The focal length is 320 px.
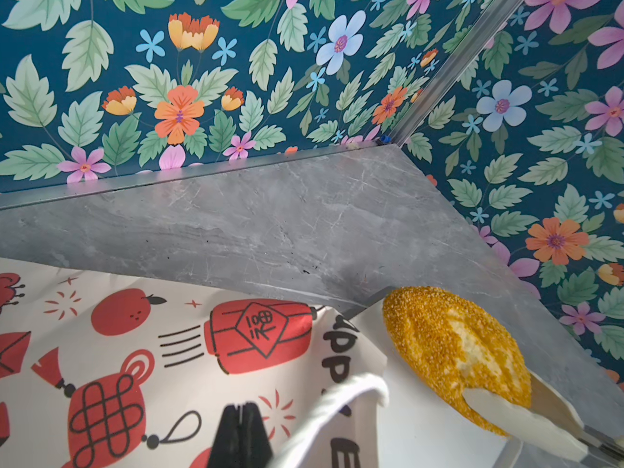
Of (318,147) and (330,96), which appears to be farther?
(318,147)

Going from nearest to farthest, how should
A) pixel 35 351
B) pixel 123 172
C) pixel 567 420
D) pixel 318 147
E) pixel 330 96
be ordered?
pixel 35 351
pixel 567 420
pixel 123 172
pixel 330 96
pixel 318 147

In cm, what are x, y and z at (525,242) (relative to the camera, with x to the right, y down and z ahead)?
(42.3, 1.7, 76.6)

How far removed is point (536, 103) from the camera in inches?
27.70

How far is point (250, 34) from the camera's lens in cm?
39.6

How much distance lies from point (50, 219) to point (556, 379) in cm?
76.1

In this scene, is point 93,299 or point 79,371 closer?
point 79,371

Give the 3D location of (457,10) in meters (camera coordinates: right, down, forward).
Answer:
(0.247, -0.371, 0.643)

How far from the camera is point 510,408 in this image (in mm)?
342

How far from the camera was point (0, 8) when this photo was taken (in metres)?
0.217

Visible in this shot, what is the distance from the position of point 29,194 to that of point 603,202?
90.3 centimetres

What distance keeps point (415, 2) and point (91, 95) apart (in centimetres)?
50.2

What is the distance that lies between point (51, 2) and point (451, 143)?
77.9 centimetres

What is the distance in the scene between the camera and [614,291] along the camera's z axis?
697 millimetres

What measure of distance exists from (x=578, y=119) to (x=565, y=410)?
514mm

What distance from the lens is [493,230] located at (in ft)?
2.617

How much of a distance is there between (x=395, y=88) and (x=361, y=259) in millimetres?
375

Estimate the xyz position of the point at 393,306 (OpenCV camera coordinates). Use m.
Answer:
(0.088, 0.077, 0.390)

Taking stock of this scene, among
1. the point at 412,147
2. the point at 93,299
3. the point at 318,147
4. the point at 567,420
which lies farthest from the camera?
the point at 412,147

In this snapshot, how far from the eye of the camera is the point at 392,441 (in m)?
0.375

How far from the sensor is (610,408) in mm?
613

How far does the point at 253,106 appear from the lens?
485 millimetres

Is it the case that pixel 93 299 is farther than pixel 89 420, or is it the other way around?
pixel 93 299
